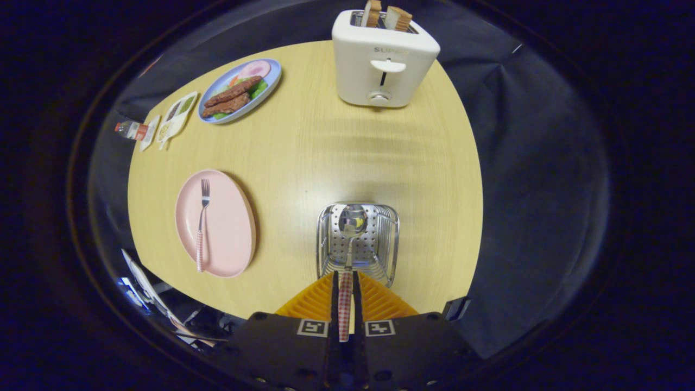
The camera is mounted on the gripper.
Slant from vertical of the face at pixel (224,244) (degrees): 89 deg
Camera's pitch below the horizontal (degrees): 85 deg
